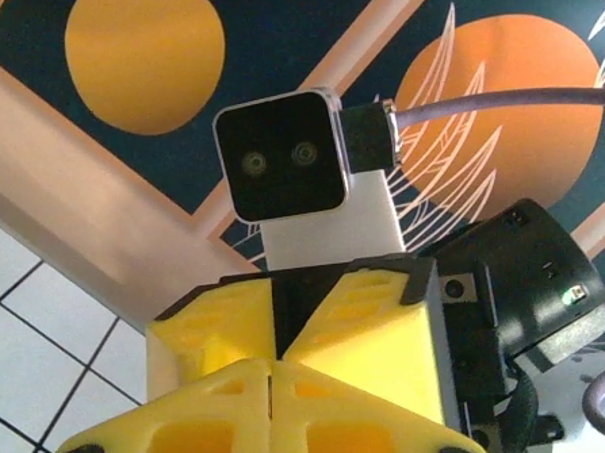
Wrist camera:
**Question:** Looking at this photo, what's the depth of pixel (512, 398)? Answer in a sentence.
**Answer:** Pixel (512, 398) has a depth from the camera of 0.254 m.

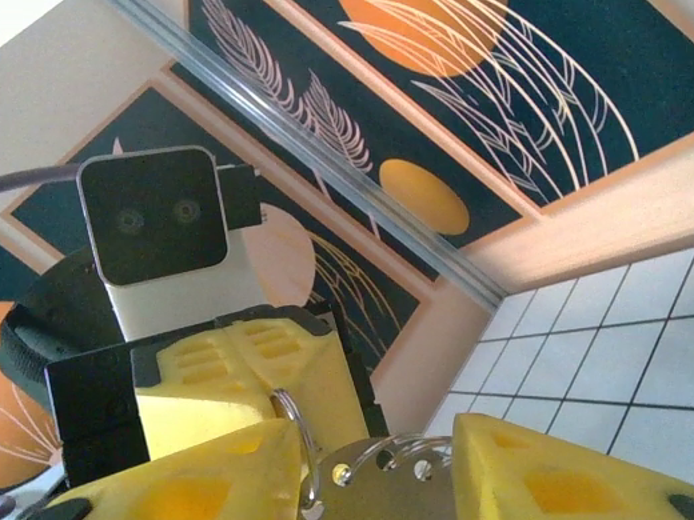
**Question:** Looking at this photo, what's the depth of pixel (566, 471)? Answer in a sentence.
**Answer:** Pixel (566, 471) has a depth from the camera of 0.070 m.

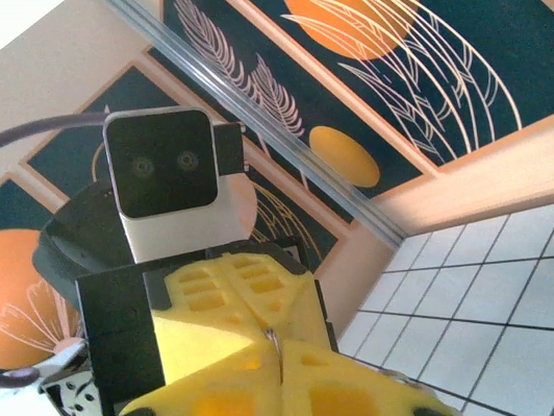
**Question:** Looking at this photo, what's the depth of pixel (181, 219)? Answer in a sentence.
**Answer:** Pixel (181, 219) has a depth from the camera of 0.174 m.

